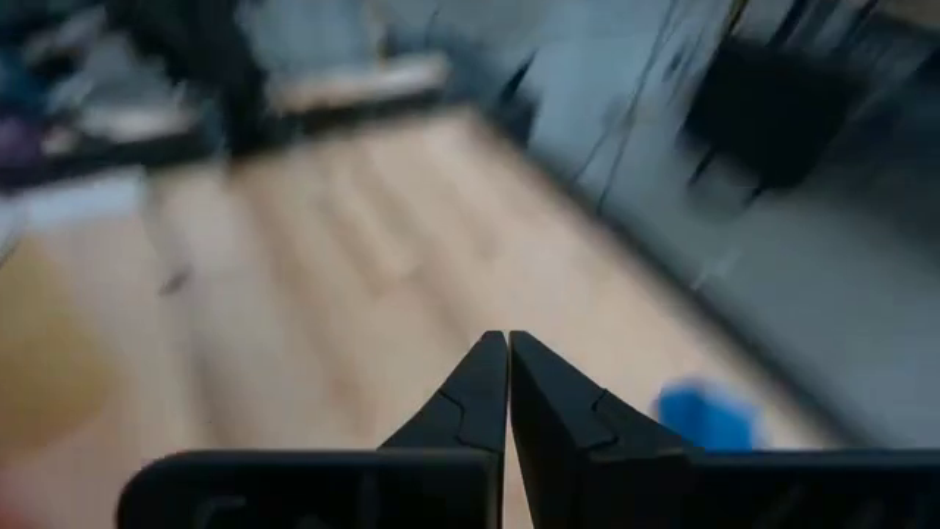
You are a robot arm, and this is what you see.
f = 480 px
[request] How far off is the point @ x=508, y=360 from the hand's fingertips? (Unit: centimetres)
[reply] 2.1 cm.
